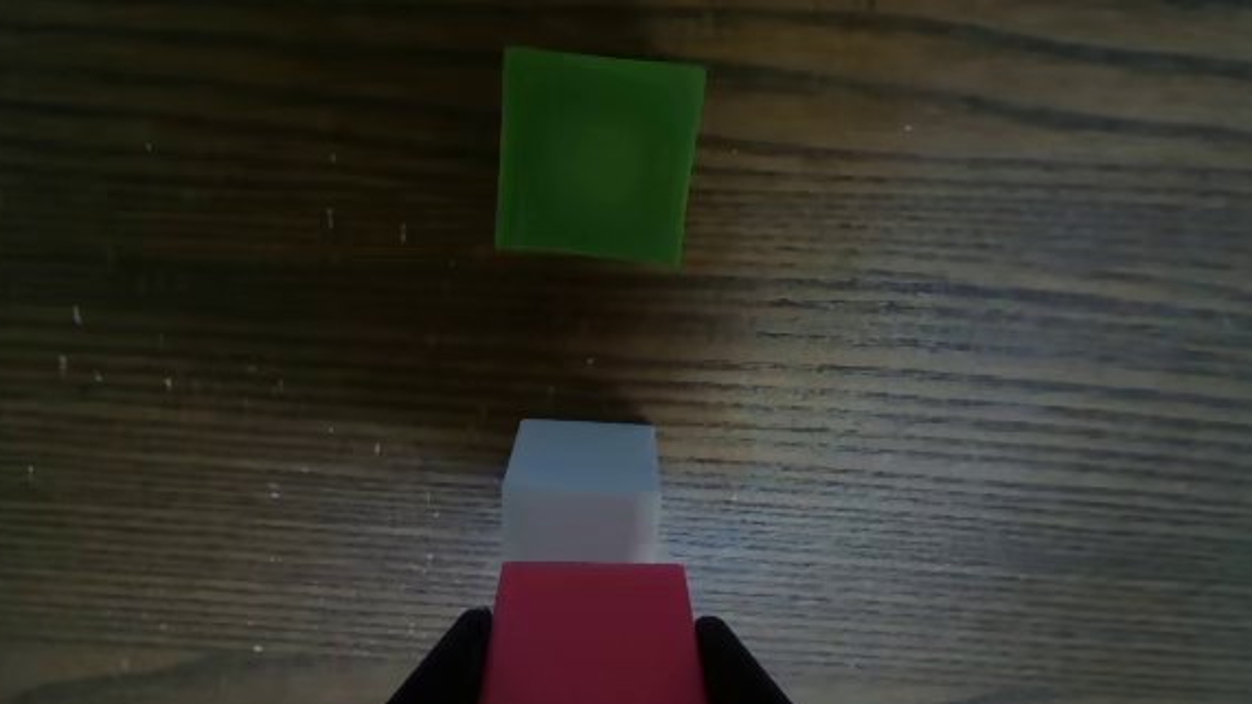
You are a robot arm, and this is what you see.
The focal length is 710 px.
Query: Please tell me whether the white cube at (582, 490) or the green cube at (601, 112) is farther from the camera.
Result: The white cube
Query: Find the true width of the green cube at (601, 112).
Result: 0.025 m
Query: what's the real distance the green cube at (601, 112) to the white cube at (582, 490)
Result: 0.057 m
